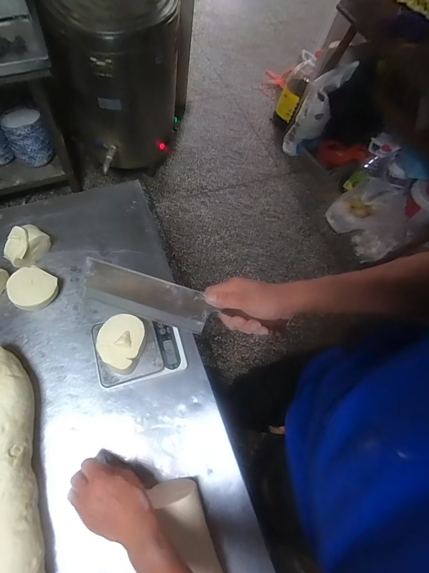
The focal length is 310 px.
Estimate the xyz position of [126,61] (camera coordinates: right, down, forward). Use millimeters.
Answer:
(-375, -944, 1167)

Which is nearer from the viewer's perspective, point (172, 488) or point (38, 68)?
point (172, 488)

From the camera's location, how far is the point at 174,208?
1.820 metres

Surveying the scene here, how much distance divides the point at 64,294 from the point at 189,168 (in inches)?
61.57

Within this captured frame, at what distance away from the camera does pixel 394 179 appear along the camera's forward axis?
206.0 cm

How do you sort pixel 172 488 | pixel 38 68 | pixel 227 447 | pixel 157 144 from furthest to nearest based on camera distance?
pixel 157 144 > pixel 38 68 > pixel 227 447 > pixel 172 488

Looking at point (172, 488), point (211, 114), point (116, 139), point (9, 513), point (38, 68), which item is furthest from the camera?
point (211, 114)

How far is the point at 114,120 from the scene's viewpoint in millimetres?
1396

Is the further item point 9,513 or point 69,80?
point 69,80

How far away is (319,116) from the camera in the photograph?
182.6 cm

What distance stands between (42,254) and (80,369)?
0.283 m

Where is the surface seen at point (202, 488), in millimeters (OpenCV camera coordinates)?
(-31, 350, 582)

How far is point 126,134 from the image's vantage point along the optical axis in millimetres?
1500

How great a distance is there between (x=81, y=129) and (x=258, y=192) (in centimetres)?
113.1

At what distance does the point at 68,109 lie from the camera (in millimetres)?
1352

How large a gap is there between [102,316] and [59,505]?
0.336m

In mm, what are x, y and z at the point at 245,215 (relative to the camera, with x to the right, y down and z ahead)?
(165, -457, 1913)

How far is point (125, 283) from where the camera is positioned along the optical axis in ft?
1.579

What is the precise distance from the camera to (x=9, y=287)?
23.12 inches

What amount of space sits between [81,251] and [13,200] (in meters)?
1.304

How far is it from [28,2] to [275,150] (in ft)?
5.504

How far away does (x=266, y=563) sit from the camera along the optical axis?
22.46 inches
